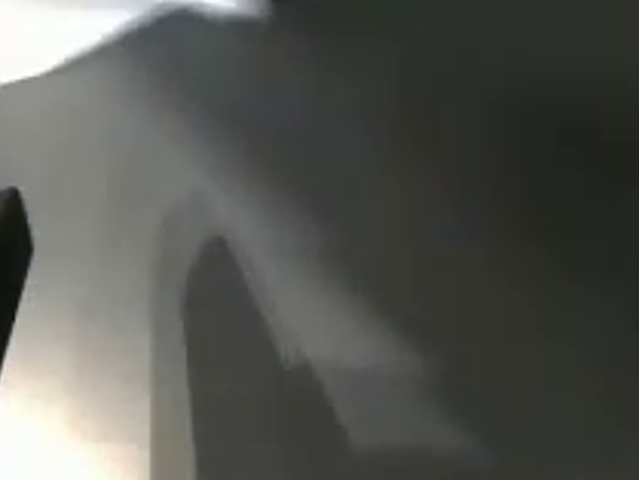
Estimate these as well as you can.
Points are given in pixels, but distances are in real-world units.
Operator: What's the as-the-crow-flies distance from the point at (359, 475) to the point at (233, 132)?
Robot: 6.1 cm
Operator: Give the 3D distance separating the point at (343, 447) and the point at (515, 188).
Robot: 5.1 cm
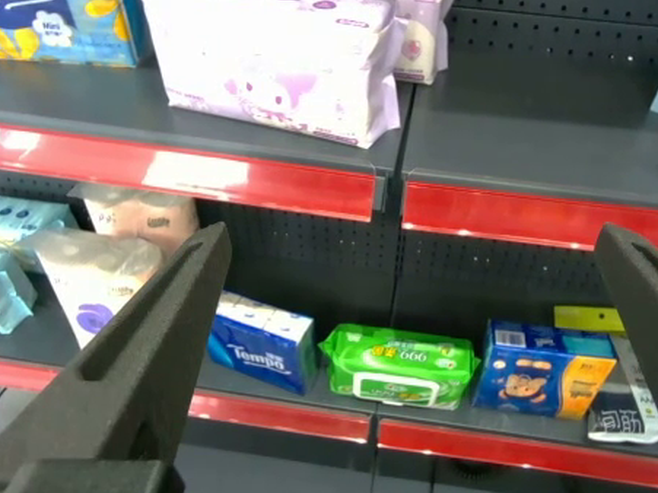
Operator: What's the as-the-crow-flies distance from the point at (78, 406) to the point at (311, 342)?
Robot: 55.5 cm
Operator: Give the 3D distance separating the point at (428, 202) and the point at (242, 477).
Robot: 78.5 cm
